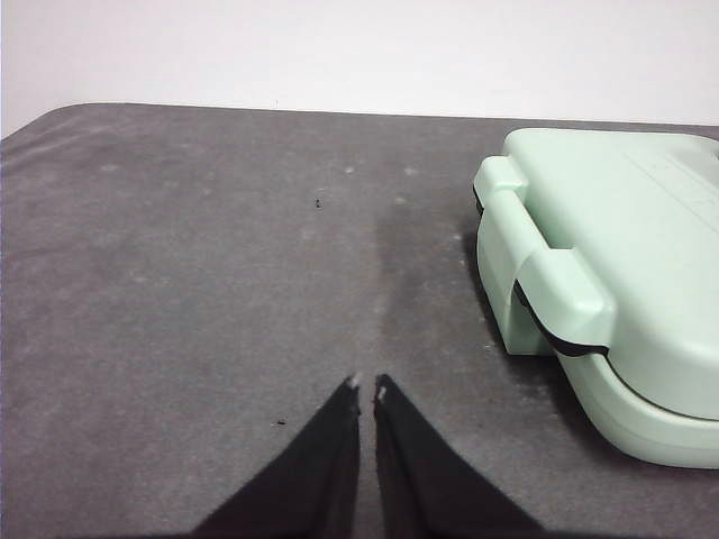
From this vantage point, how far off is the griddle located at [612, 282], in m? 0.223 m.
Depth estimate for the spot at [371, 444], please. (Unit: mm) 252 mm.
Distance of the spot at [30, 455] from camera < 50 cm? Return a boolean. True
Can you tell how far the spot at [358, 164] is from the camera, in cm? 54.4 cm.
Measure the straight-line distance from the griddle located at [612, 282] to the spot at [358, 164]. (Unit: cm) 36.1 cm.
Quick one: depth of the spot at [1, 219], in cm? 41.8 cm.
